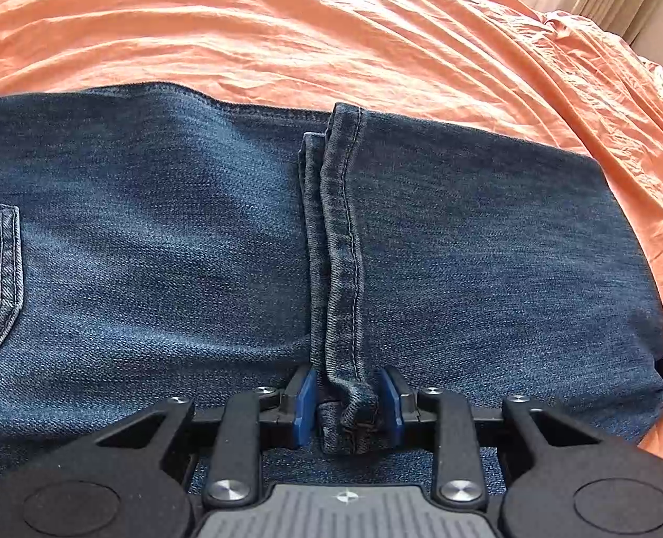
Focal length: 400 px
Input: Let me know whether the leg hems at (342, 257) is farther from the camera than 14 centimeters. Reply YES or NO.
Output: YES
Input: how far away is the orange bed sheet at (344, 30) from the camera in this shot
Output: about 34.6 centimeters
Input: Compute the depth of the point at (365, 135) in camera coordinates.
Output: about 21.2 centimeters
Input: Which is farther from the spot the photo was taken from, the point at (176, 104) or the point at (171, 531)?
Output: the point at (176, 104)
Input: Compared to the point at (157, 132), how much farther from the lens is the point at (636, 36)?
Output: about 106.0 centimeters
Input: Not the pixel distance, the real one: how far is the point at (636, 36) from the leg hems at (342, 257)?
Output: about 217.4 centimeters
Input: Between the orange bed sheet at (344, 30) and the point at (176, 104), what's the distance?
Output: about 23.8 centimeters
